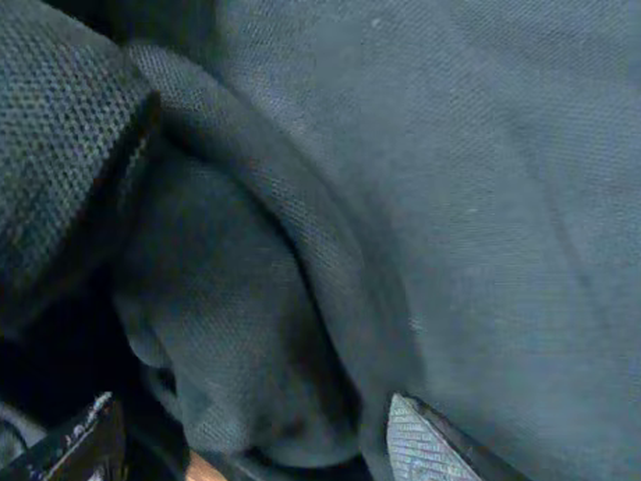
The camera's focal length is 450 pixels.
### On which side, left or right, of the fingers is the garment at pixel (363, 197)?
Easy: right.

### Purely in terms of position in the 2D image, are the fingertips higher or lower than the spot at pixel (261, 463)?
In the 2D image, the fingertips appear higher than the spot at pixel (261, 463).

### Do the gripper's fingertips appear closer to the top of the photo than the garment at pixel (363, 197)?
No.

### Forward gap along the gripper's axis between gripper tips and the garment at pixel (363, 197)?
37 millimeters in the pointing direction.

